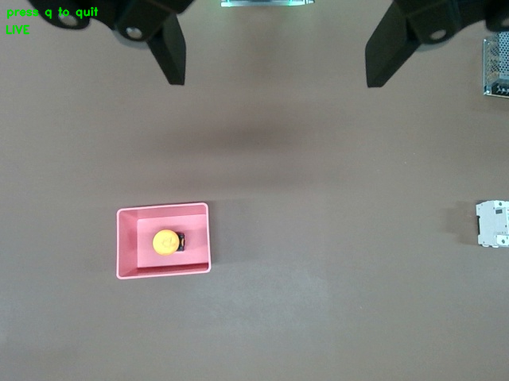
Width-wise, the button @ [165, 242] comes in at 42 mm.
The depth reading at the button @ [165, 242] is 464 mm.
